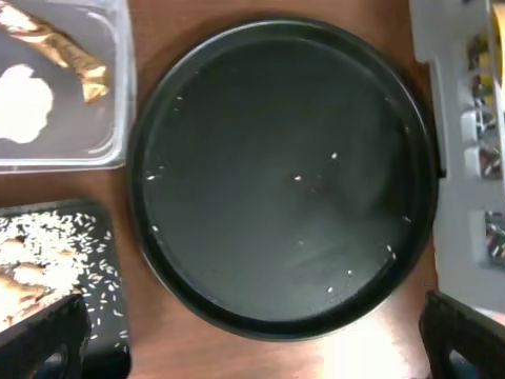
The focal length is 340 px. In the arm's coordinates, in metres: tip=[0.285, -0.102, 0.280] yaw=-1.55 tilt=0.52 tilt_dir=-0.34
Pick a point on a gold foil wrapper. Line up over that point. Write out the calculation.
Gold foil wrapper: pixel (58, 47)
Where the gripper would land: (203, 227)
Offset right in the image ≈ -0.143 m
Offset up in the image ≈ 0.176 m
Image right, in the arm's axes = (cos(yaw), sin(yaw)) = (cos(-1.55), sin(-1.55)) = (0.021, -1.000)
Image up, in the arm's axes = (-sin(yaw), cos(yaw)) = (1.000, 0.021)
Move = offset right * image right + offset up * image up = -0.143 * (0.021, -1.000) + 0.176 * (1.000, 0.021) = (0.173, 0.147) m
Goal = tip + move = (0.285, -0.102) + (0.173, 0.147) = (0.458, 0.045) m
Distance to move = sqrt(0.173^2 + 0.147^2) = 0.227 m
Lined up to begin with (within 0.02 m)? 0.227 >= 0.02, so no
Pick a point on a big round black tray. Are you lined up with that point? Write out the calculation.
Big round black tray: pixel (282, 173)
Where the gripper would land: (203, 227)
Offset right in the image ≈ 0.089 m
Offset up in the image ≈ 0.062 m
Image right, in the arm's axes = (cos(yaw), sin(yaw)) = (cos(-1.55), sin(-1.55)) = (0.021, -1.000)
Image up, in the arm's axes = (-sin(yaw), cos(yaw)) = (1.000, 0.021)
Move = offset right * image right + offset up * image up = 0.089 * (0.021, -1.000) + 0.062 * (1.000, 0.021) = (0.064, -0.088) m
Goal = tip + move = (0.285, -0.102) + (0.064, -0.088) = (0.349, -0.190) m
Distance to move = sqrt(0.064^2 + (-0.088)^2) = 0.109 m
Lined up (within 0.02 m)? 0.109 >= 0.02, so no
